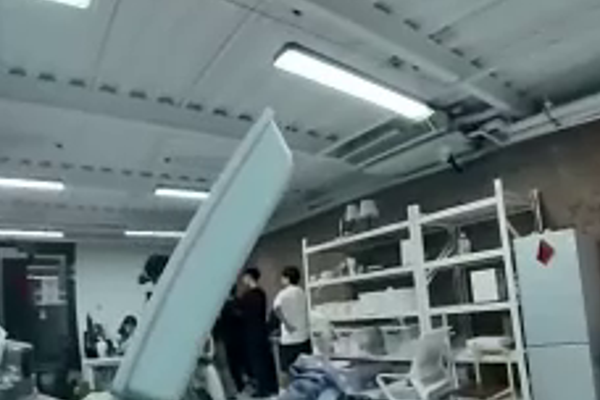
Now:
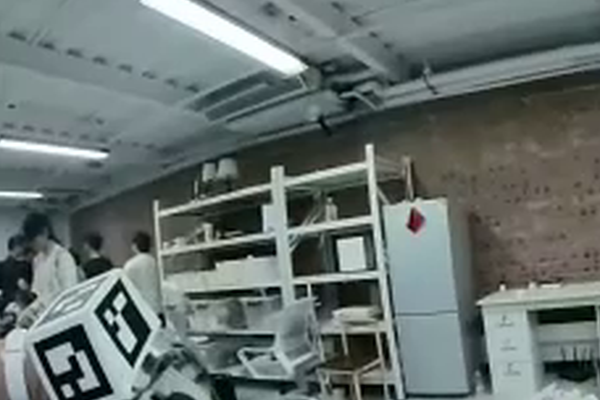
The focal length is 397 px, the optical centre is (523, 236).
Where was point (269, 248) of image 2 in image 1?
[407, 280]
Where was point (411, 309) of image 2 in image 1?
[542, 339]
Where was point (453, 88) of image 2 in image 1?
[576, 118]
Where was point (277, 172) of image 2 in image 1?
[413, 210]
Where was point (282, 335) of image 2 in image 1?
[419, 362]
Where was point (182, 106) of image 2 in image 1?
[324, 154]
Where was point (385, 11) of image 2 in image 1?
[502, 51]
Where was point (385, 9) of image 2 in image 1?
[502, 49]
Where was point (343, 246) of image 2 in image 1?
[476, 277]
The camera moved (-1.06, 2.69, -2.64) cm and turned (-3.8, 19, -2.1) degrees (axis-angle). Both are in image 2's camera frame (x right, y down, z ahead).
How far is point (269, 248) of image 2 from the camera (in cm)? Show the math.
Match in image 1: (407, 280)
Lens distortion: too large to triangulate
Depth ≈ 378.8 cm
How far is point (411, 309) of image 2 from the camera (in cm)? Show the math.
Match in image 1: (542, 339)
Lens distortion: small
With the camera's turn undone = (542, 339) rotated by (3.8, -19, 2.1) degrees = (404, 313)
Disparity in x = 404 - 411 = -7 px, too small to triangulate
Depth ≈ 298.3 cm
